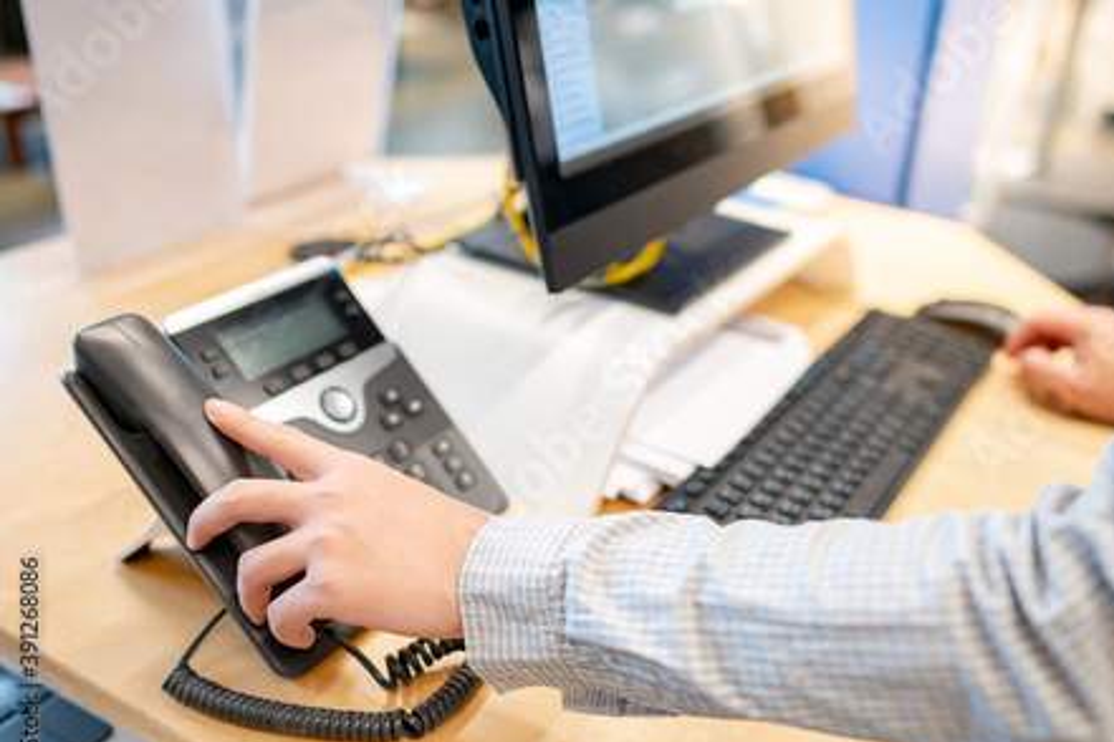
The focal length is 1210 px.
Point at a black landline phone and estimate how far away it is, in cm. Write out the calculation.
Location: (299, 387)
Edges: (208, 301), (395, 735)
Span in pixels = sqrt((395 - 208)^2 + (735 - 301)^2) = 473 px
True span ≈ 22.5 cm
Depth = focal length * true span / span in pixels = 1210 * 22.5 / 473 = 57.6 cm
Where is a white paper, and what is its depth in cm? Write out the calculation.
Location: (708, 402)
Edges: (607, 493), (791, 326)
Span in pixels = sqrt((791 - 607)^2 + (493 - 326)^2) = 248 px
True span ≈ 15.2 cm
Depth = focal length * true span / span in pixels = 1210 * 15.2 / 248 = 74.2 cm
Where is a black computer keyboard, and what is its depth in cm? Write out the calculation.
Location: (844, 427)
Edges: (670, 511), (978, 339)
Span in pixels = sqrt((978 - 670)^2 + (511 - 339)^2) = 353 px
True span ≈ 20.8 cm
Depth = focal length * true span / span in pixels = 1210 * 20.8 / 353 = 71.3 cm
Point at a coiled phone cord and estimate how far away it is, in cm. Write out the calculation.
Location: (334, 718)
Edges: (162, 690), (476, 690)
Span in pixels = 476 - 162 = 314 px
True span ≈ 13.4 cm
Depth = focal length * true span / span in pixels = 1210 * 13.4 / 314 = 51.6 cm
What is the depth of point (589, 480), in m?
0.641
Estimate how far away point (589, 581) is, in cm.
50.4
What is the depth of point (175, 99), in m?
0.860
